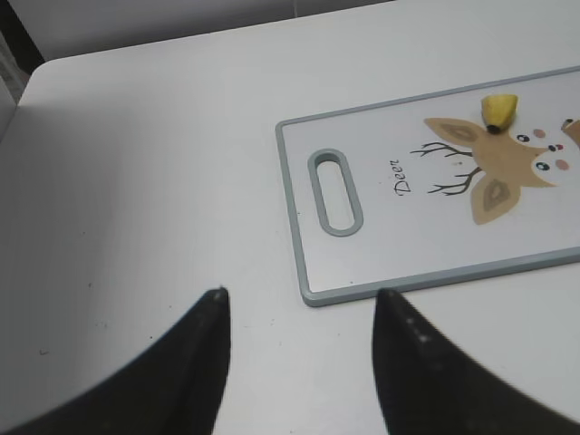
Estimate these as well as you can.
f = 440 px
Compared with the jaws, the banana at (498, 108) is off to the right.
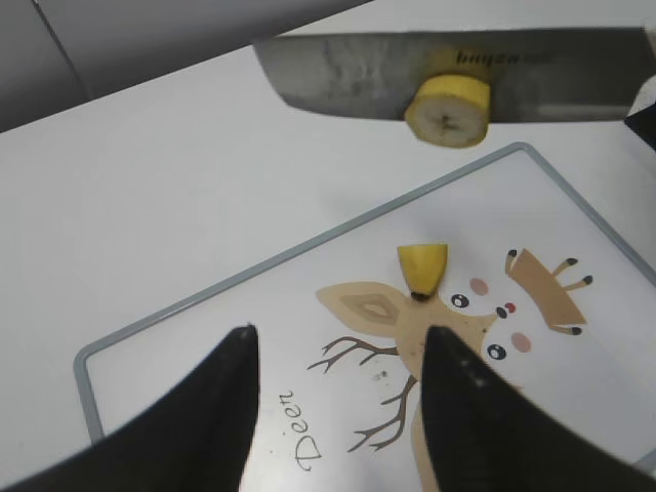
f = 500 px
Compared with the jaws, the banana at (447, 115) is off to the right.
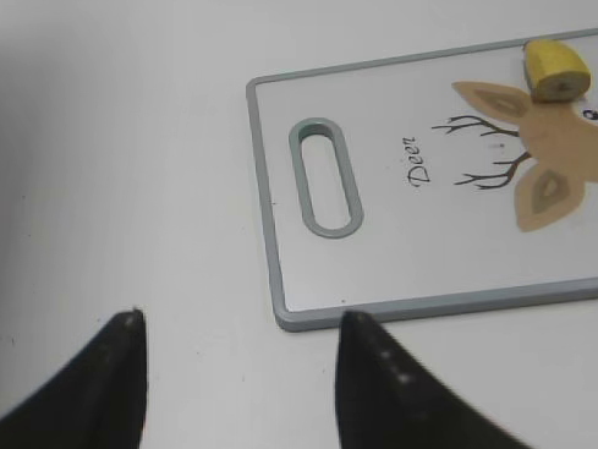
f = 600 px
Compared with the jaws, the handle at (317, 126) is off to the right.
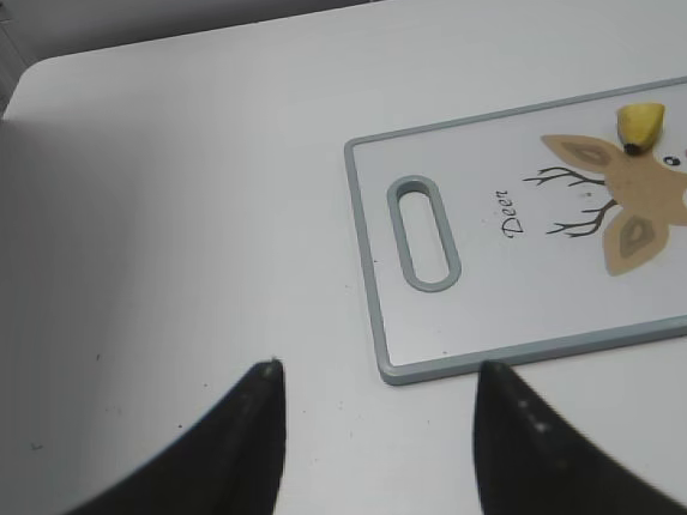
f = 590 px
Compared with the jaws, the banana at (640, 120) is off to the right.
